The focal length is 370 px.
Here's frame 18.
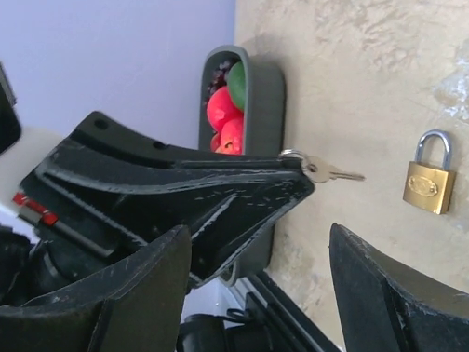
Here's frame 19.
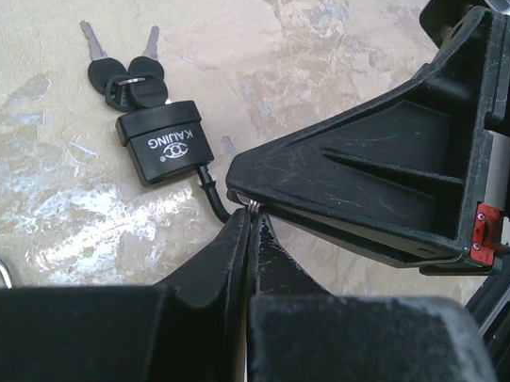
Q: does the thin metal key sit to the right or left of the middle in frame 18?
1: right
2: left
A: 1
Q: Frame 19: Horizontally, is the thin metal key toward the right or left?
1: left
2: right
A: 1
